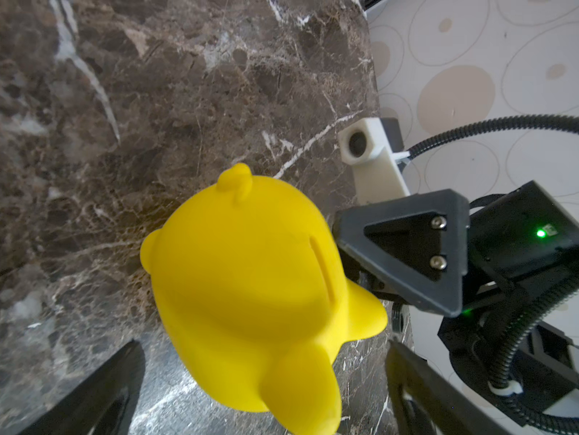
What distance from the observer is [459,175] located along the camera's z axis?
0.47 m

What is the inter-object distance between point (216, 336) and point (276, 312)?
2.6 cm

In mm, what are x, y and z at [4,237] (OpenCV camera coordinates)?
(-129, 9, 96)

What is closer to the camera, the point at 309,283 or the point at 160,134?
the point at 309,283

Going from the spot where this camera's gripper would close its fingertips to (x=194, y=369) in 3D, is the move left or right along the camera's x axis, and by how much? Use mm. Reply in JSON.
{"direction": "left", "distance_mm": 33}

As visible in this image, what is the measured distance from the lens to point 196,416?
0.16 meters

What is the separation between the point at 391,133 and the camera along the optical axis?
217 mm

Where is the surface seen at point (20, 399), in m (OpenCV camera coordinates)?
(-0.124, 0.078, 0.098)

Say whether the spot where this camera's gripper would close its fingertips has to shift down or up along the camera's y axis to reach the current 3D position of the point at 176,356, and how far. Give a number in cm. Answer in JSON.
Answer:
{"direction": "down", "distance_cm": 3.6}

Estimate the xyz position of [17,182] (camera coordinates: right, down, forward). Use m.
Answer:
(-0.127, -0.015, 0.100)

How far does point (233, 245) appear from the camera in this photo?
0.313 ft

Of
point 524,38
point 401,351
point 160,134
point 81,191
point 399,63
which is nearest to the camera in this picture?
point 401,351

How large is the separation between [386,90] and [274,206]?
489 mm

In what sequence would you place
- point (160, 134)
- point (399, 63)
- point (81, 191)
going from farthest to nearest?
1. point (399, 63)
2. point (160, 134)
3. point (81, 191)

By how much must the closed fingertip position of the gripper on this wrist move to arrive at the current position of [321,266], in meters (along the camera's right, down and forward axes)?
(0.023, -0.031, 0.012)

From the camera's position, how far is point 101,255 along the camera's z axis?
12.4 centimetres

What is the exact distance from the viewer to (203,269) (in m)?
0.10

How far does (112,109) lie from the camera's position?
131mm

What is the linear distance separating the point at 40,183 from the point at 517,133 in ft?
1.86

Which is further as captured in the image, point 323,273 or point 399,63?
point 399,63

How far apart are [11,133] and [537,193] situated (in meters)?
0.29

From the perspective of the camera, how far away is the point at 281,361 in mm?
95

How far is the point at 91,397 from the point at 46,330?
0.254 ft

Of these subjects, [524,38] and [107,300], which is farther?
[524,38]

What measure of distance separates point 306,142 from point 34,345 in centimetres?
26.0

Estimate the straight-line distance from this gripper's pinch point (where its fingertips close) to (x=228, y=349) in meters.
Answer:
0.01

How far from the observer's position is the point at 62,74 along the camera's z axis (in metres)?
0.11
